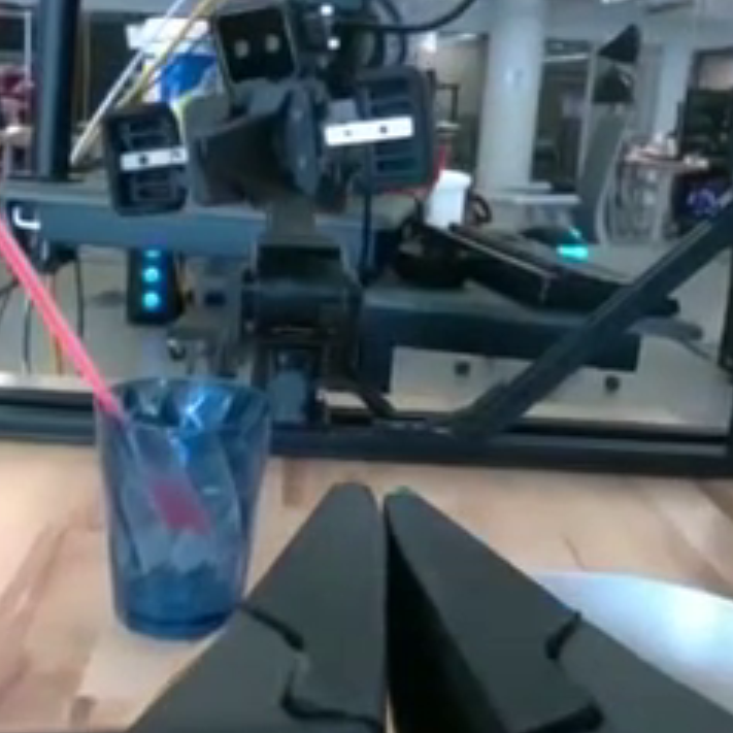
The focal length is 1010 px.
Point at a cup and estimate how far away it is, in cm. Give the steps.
Location: (184, 453)
Opposite edges: (182, 378), (182, 638)
Size in pixels = 638 - 378 = 260 px
True size: about 11.6 cm
Distance = focal length * true size / size in pixels = 1010 * 11.6 / 260 = 45.1 cm
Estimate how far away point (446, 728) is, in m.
0.08
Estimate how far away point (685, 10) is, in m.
3.56
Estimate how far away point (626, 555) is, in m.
0.50
